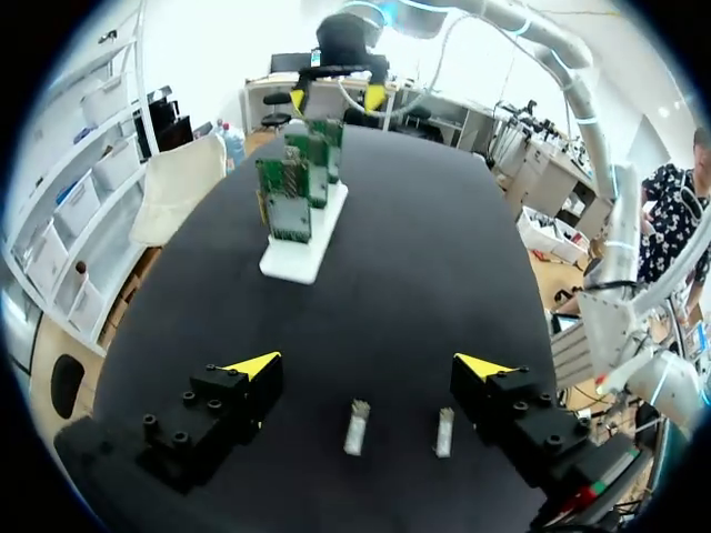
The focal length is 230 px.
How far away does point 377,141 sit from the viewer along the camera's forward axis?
0.626 meters

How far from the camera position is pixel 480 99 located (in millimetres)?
2007

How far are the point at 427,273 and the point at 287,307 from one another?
7.96 inches

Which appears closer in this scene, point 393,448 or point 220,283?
point 393,448

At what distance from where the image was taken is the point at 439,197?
1.544ft

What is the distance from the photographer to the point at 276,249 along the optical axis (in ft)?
1.052

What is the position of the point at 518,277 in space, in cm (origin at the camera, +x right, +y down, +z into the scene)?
(27.6, 1.0, 36.1)

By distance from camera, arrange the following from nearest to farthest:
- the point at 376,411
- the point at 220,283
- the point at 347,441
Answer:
the point at 347,441
the point at 376,411
the point at 220,283

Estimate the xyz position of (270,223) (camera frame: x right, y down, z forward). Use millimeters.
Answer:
(-118, -59, 268)

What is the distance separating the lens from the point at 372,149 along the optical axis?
583mm

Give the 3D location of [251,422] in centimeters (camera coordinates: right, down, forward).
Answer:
(-4.2, 5.5, 6.5)

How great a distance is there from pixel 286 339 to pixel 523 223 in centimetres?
198.2

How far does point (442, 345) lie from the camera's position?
270mm

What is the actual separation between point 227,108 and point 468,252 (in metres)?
2.845

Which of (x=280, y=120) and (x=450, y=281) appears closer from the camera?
(x=450, y=281)

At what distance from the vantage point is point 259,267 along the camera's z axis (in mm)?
306

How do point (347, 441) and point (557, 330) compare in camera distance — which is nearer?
point (347, 441)

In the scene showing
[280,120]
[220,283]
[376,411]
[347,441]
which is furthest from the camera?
[280,120]

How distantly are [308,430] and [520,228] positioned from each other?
2.038m

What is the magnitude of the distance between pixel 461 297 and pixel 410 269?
87 mm

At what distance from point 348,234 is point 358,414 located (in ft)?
0.851

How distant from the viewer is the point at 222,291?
273 millimetres

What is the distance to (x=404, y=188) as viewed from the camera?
47.2 cm
